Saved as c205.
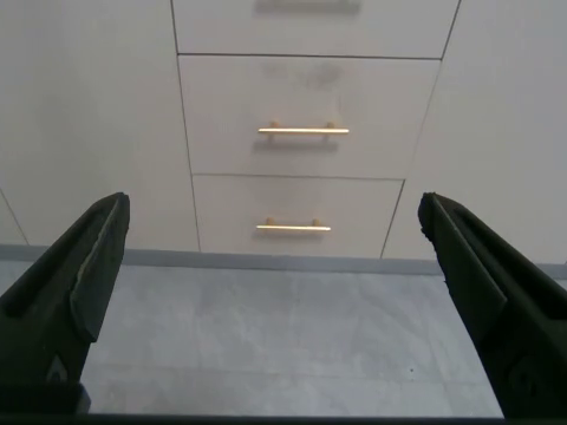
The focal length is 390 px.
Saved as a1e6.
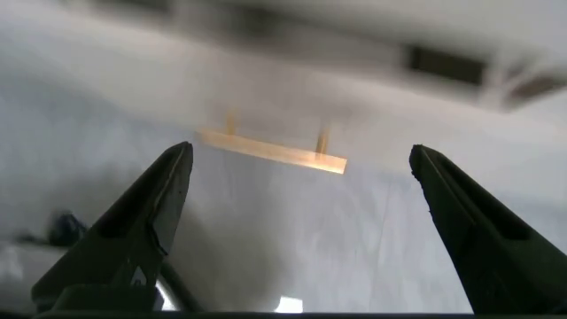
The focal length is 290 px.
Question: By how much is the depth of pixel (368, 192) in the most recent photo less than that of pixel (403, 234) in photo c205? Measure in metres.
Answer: 0.149 m

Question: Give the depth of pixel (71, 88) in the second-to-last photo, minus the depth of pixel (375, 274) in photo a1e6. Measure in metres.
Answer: -0.127 m

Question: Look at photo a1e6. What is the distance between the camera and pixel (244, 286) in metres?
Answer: 0.682 m

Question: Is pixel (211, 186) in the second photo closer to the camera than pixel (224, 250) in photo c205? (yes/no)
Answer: yes

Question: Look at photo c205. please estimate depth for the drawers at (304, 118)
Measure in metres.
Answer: 0.620 m

